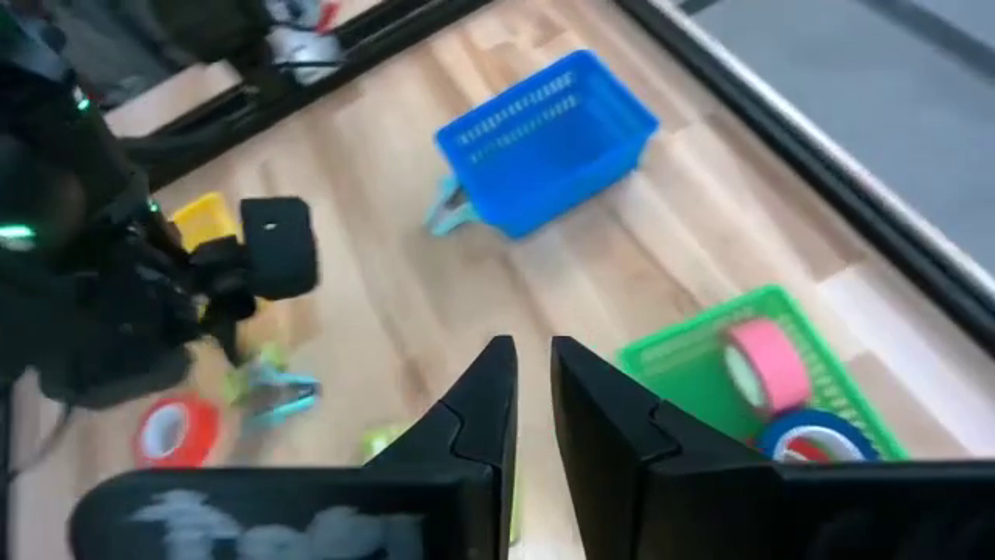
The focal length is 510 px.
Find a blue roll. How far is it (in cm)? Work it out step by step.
Position in the image: (812, 436)
Opposite edges: (761, 434), (863, 434)
Size in the image = 863 - 761 = 102 px
Actual size ~ 5.4 cm
Distance from the camera = focal length * actual size / size in the image = 510 * 5.4 / 102 = 27.0 cm
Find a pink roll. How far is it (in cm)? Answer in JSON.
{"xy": [765, 366], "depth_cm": 29.2}
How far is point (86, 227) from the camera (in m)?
0.21
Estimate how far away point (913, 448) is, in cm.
31.1
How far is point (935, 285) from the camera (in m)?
0.34
